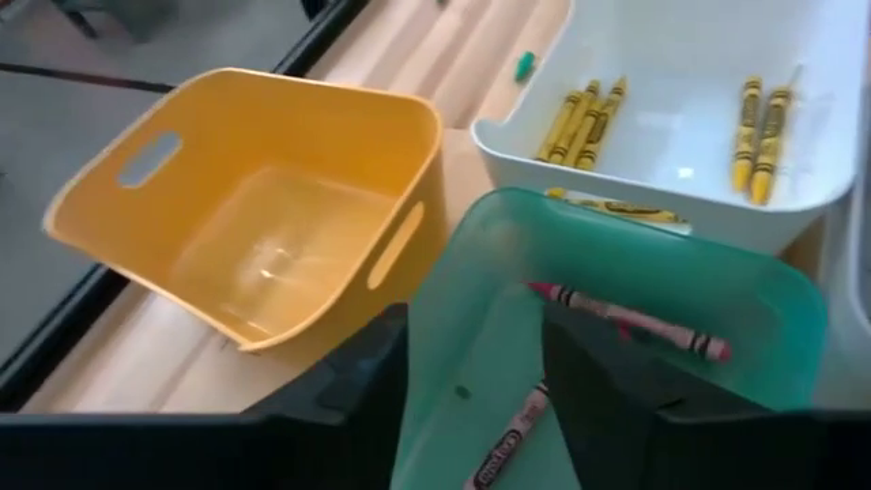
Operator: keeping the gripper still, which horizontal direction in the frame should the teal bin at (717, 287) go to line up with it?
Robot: Left.
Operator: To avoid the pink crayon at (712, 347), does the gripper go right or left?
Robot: Left.
